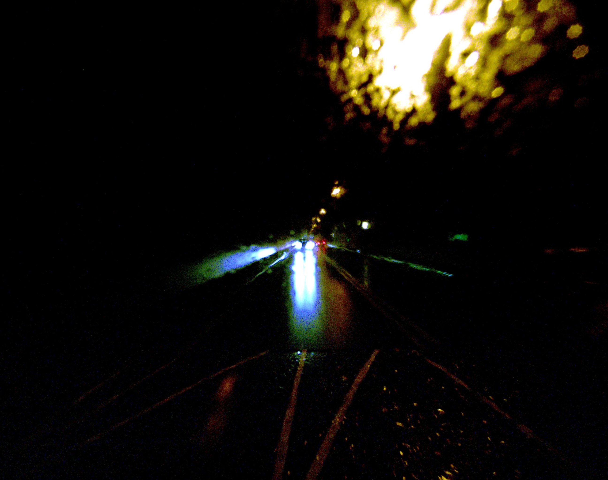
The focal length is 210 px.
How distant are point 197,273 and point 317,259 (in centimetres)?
1122

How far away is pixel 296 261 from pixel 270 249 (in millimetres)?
5251

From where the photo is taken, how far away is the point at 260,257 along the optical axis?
49.9 ft

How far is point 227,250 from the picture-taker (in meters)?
9.37

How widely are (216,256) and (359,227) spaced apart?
2220 centimetres

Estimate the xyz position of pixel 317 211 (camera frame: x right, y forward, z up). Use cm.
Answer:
(155, 2584, 380)

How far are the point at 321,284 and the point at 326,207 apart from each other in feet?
52.7

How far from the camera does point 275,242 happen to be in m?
23.9

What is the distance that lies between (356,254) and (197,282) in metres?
17.2

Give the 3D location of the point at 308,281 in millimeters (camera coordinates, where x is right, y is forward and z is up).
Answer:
(143, 8437, -1553)

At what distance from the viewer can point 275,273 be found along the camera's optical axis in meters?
10.5

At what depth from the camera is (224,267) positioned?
28.6 ft

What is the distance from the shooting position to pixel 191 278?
248 inches

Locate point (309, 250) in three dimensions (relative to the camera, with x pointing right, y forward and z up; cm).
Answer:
(57, 2833, -106)

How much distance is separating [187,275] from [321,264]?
9092mm

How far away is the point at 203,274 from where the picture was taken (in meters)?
6.94

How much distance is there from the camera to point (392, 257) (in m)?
15.3

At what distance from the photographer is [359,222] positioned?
27011 millimetres
